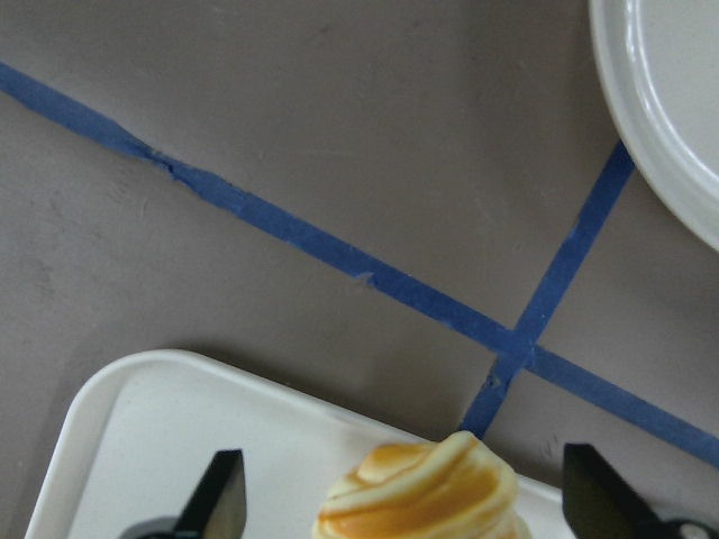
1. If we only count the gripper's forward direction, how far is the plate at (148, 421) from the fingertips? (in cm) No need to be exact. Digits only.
3
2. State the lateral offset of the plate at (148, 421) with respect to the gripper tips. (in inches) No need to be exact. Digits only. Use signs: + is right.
-4
